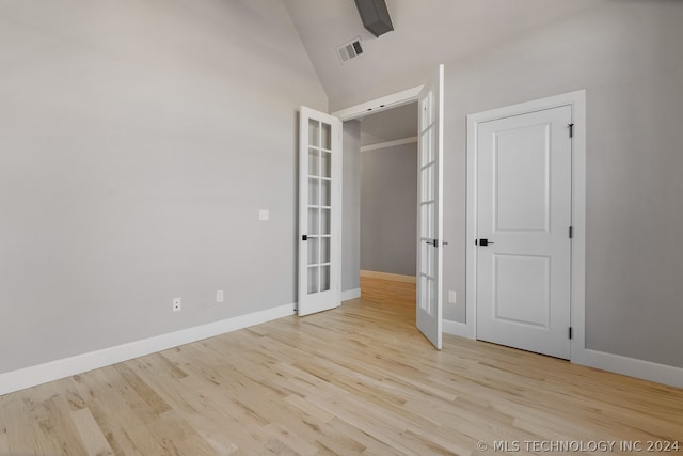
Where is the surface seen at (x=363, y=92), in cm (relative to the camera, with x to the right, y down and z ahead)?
(27, -166, 381)

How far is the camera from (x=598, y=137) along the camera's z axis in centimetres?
234

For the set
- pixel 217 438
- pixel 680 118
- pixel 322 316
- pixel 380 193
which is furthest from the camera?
pixel 380 193

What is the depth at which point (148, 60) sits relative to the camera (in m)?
2.60

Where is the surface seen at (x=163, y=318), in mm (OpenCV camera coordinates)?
(-1534, 783, 2688)

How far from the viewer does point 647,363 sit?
2.15m

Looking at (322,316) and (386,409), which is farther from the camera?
(322,316)

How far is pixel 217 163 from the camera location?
3053 millimetres

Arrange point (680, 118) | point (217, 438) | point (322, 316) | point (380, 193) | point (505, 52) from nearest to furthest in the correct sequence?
point (217, 438)
point (680, 118)
point (505, 52)
point (322, 316)
point (380, 193)

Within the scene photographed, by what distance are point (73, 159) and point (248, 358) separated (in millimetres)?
1950

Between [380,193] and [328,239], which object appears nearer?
[328,239]

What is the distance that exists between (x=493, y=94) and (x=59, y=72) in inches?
135

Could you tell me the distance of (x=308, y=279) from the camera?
12.8ft

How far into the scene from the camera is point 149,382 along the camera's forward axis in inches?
82.8

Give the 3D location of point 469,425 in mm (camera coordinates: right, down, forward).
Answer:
(675, 1046, 1648)

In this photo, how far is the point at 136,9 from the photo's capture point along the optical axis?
253 centimetres

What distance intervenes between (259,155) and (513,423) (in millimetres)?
3136

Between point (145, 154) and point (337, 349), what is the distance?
2296mm

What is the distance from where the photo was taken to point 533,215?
8.66ft

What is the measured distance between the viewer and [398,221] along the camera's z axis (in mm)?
6336

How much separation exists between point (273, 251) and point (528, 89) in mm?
2926

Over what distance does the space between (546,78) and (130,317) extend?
3885mm

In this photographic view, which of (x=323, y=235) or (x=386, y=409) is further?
(x=323, y=235)
